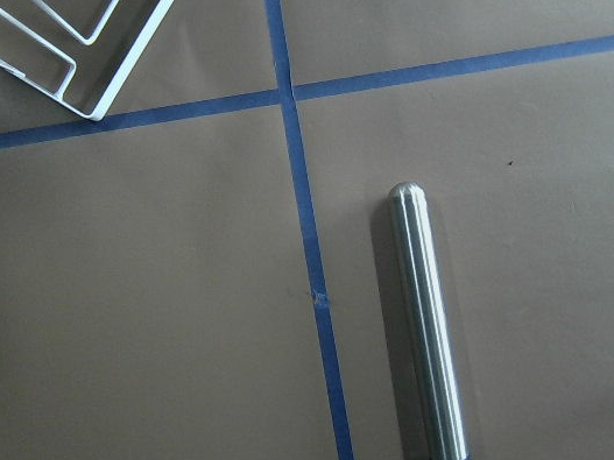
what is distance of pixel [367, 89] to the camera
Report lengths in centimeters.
34.6 centimeters

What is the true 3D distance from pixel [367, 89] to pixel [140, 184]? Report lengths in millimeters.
158 millimeters

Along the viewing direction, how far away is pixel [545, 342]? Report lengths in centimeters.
35.2 centimeters

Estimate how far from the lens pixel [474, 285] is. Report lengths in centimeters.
35.1 centimeters

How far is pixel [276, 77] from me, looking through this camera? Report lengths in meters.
0.346 meters

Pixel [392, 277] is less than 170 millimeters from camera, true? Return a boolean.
false

